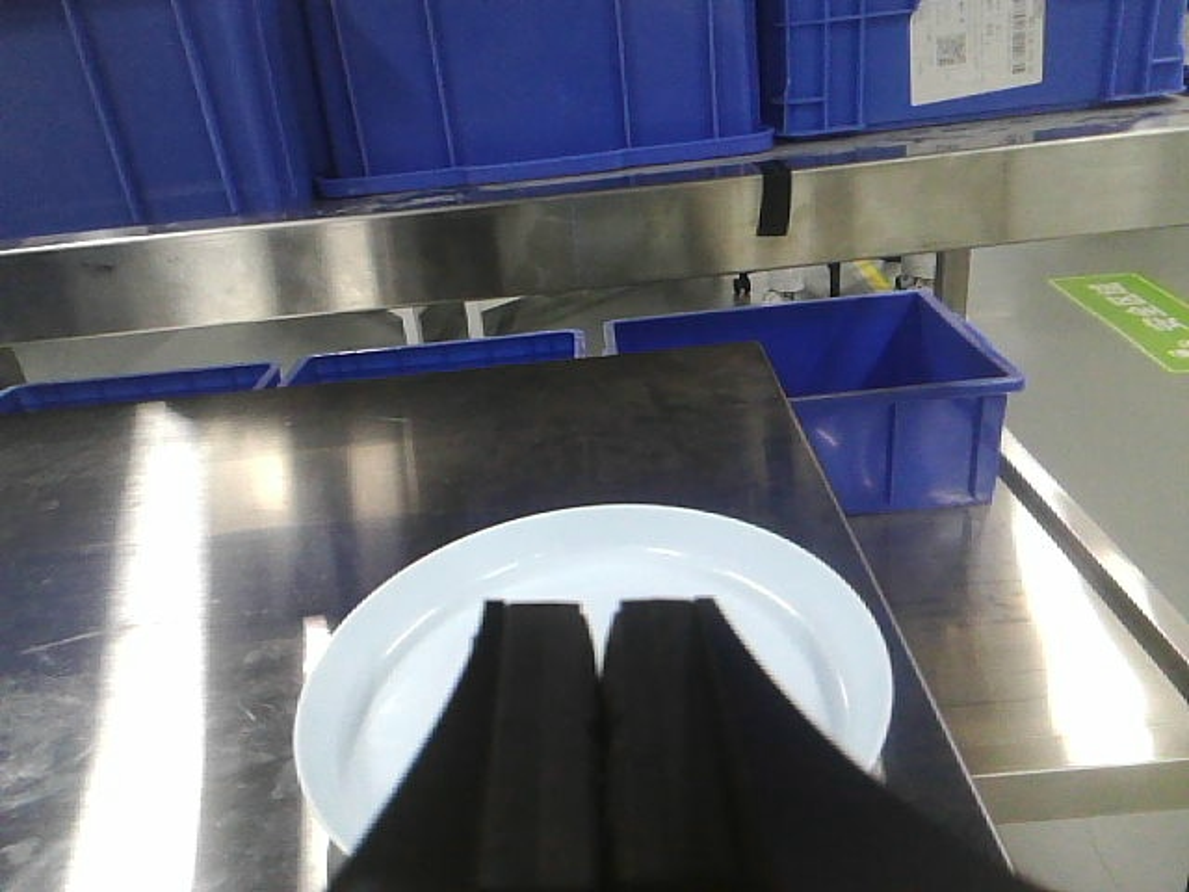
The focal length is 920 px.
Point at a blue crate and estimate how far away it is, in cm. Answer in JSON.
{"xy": [443, 91], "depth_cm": 67.6}
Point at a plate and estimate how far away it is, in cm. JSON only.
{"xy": [378, 688], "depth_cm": 31.8}
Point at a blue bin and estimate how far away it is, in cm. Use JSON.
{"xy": [844, 64], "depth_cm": 66.6}
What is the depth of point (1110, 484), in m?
1.821
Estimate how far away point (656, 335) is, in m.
1.443
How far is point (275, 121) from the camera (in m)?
0.617
